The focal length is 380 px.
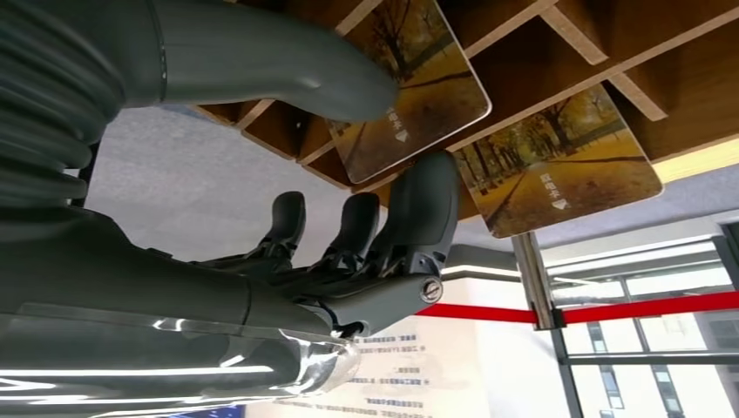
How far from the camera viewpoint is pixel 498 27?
0.321ft

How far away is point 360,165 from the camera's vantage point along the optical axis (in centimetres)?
12.6
